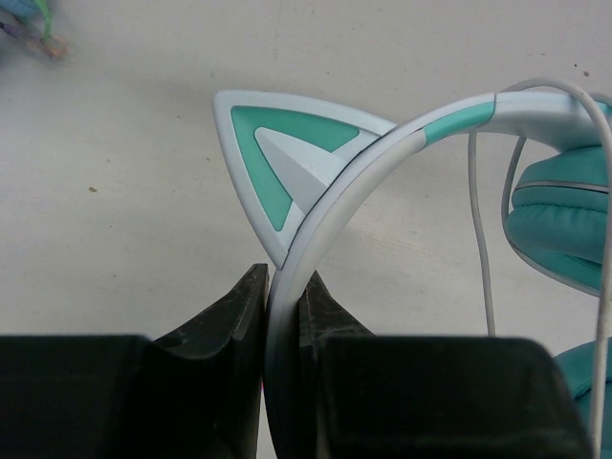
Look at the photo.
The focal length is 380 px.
Relative to the camera, the spot at 53,123 sits at a depth of 33 cm.
Seen from the camera, the spot at 373,244 lies at a depth of 37 cm.
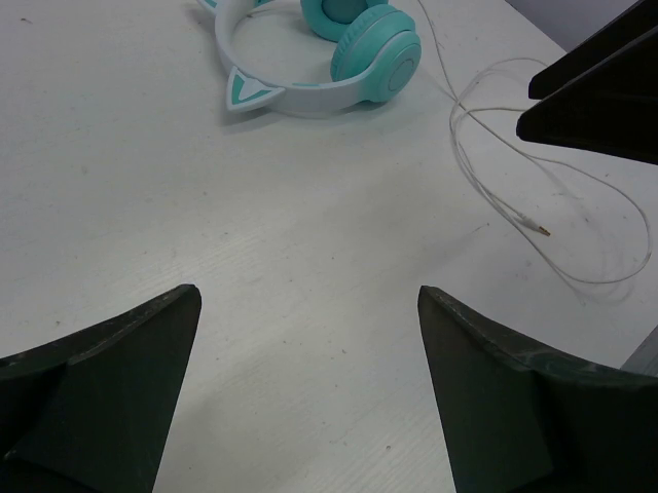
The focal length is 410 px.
Relative to the camera, the spot at 357,136 sits at a depth of 38 cm.
Seen from the camera, the spot at 45,201 lies at a depth of 28 cm.
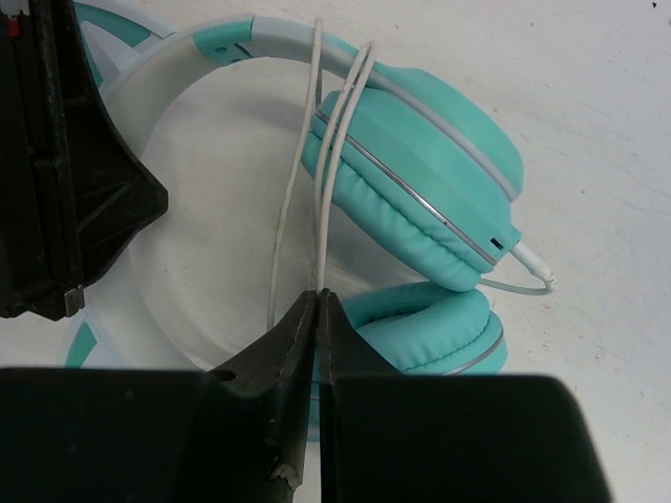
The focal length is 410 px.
Relative to the camera, the spot at 440,145 sits at a depth of 13 cm.
Seen from the camera, the spot at 215,292 lies at a depth of 22 cm.
